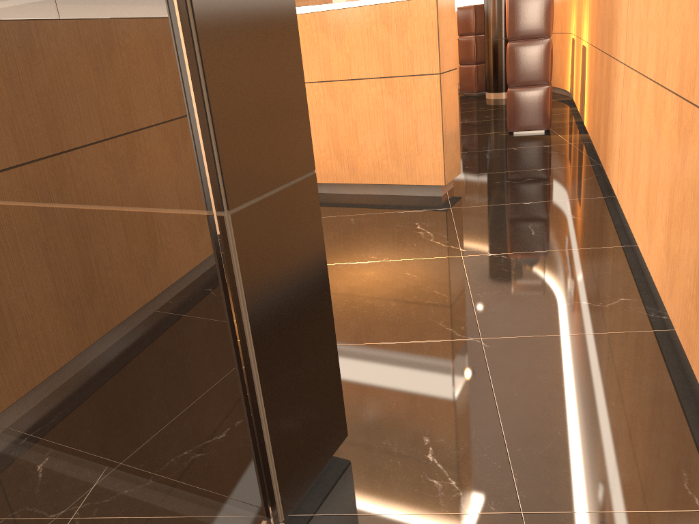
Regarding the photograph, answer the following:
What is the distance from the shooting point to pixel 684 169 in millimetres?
2175

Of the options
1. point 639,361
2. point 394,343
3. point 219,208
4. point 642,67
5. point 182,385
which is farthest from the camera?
point 642,67

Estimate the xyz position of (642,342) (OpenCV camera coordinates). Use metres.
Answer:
(1.18, 0.32, 2.44)

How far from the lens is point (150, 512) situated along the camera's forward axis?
1123mm

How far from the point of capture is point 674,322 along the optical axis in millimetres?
2313

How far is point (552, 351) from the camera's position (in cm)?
244

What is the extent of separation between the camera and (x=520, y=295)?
2.95 meters

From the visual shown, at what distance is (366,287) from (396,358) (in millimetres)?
778

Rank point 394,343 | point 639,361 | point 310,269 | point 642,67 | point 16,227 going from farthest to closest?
point 642,67
point 394,343
point 639,361
point 310,269
point 16,227

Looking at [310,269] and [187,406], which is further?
[310,269]

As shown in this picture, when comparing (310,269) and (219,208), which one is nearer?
(219,208)

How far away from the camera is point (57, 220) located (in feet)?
2.95

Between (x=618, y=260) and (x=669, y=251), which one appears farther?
(x=618, y=260)

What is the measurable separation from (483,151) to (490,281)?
339cm

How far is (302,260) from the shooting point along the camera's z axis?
164cm

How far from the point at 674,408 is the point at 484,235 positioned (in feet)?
6.34

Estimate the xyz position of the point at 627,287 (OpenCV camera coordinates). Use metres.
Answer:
(1.34, 0.12, 2.92)

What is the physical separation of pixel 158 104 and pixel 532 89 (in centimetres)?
623

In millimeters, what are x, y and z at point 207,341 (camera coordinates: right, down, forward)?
(-308, 173, 1315)

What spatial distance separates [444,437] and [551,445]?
337 mm

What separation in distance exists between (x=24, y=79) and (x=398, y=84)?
395 cm

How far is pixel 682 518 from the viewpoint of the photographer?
159 centimetres

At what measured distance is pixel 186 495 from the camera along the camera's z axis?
1.24m
